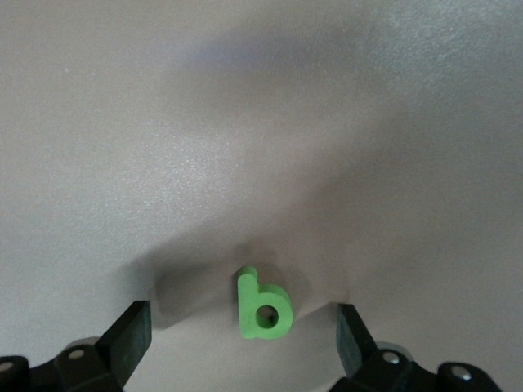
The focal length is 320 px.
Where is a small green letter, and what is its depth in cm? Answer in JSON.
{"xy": [255, 296], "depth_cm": 13.9}
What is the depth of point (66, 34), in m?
0.124
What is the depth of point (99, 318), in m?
0.152
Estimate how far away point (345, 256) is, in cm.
14.2
